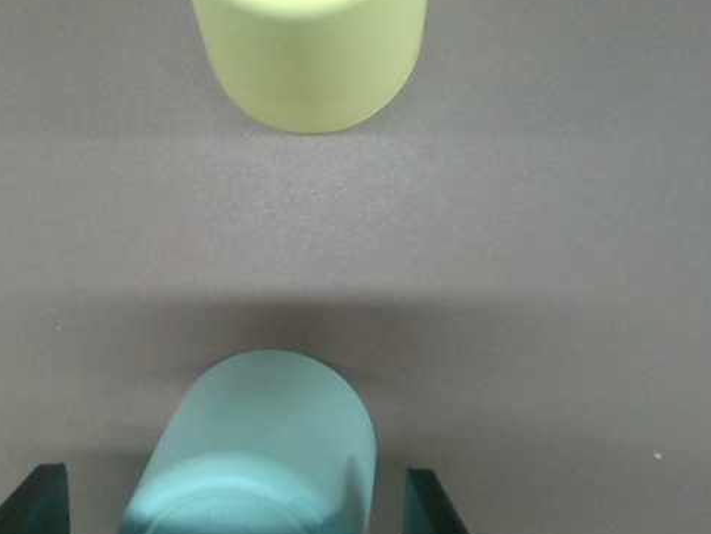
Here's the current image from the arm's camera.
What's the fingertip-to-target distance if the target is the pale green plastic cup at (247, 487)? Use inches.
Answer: That's about 1.6 inches.
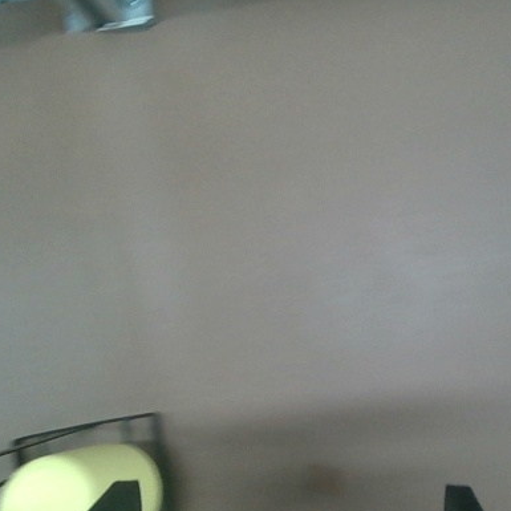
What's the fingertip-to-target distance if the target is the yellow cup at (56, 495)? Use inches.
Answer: That's about 8.4 inches.
